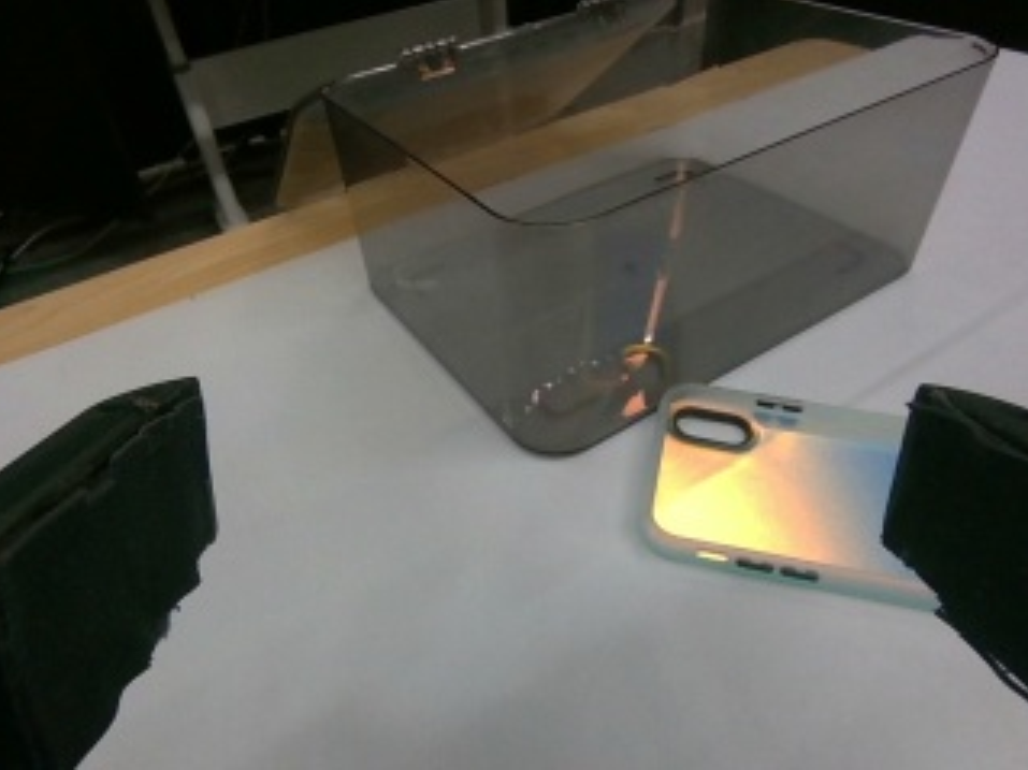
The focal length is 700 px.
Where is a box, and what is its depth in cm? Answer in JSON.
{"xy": [642, 172], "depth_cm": 43.1}
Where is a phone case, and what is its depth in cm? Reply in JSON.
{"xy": [775, 471], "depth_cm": 24.7}
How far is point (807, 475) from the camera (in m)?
0.24
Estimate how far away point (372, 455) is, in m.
0.27
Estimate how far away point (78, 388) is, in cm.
31.8
